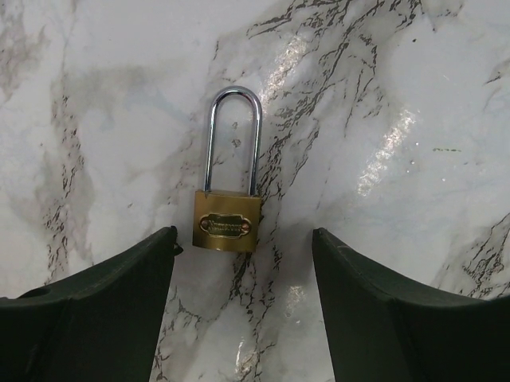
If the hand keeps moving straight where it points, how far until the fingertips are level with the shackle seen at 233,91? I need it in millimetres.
Approximately 46 mm
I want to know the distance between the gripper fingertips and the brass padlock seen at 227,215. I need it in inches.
Approximately 0.6 in
